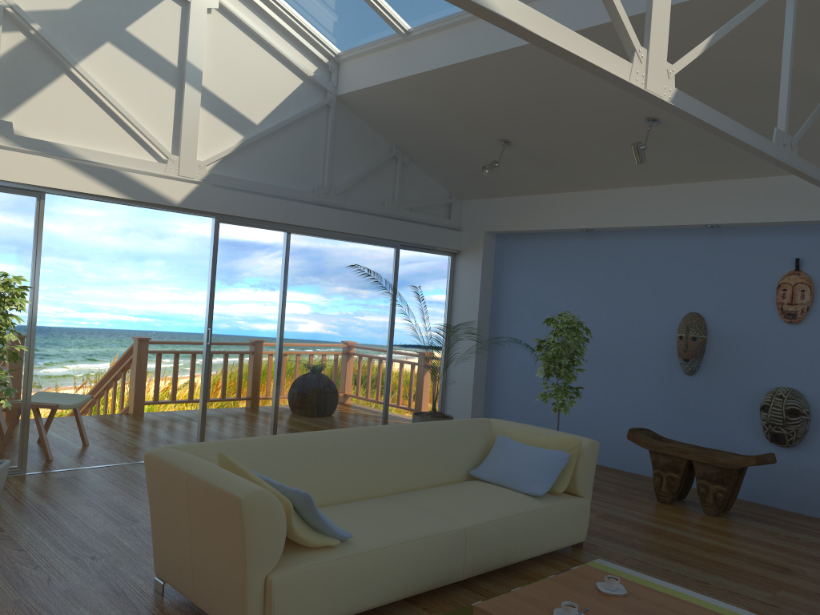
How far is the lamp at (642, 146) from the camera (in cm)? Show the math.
Edge pixels: (650, 117), (635, 164)
Real size ≈ 36.5 cm
Size in the image = √((650 − 635)² + (164 − 117)²) = 49 px
Focal length ≈ 710 px
Distance = focal length × real size / size in the image = 710 × 36.5 / 49 = 528.9 cm
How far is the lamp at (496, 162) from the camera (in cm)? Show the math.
Edge pixels: (508, 140), (484, 174)
Real size ≈ 36.6 cm
Size in the image = √((508 − 484)² + (174 − 140)²) = 42 px
Distance = focal length × real size / size in the image = 710 × 36.6 / 42 = 618.7 cm
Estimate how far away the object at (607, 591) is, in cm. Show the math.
Edge pixels: (596, 587), (626, 590)
Real size ≈ 12.8 cm
Size in the image = √((626 − 596)² + (590 − 587)²) = 30 px
Distance = focal length × real size / size in the image = 710 × 12.8 / 30 = 302.9 cm
